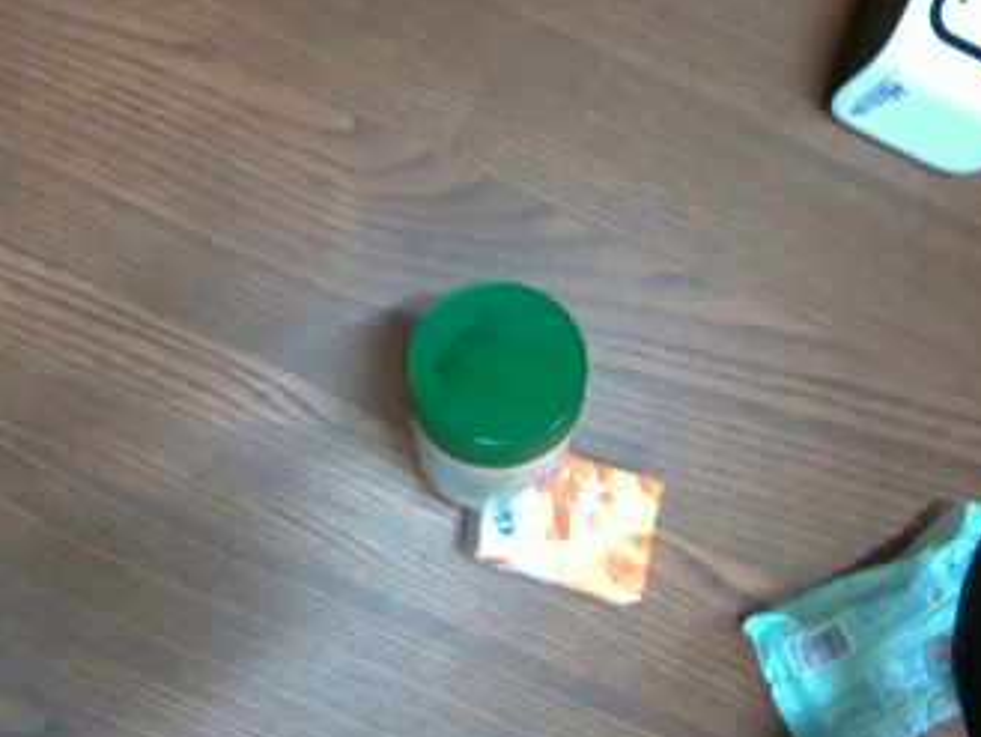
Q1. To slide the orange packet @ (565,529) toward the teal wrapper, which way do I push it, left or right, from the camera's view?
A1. right

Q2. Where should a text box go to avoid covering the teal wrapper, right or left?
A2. left

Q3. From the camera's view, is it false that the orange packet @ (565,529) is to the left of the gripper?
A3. yes

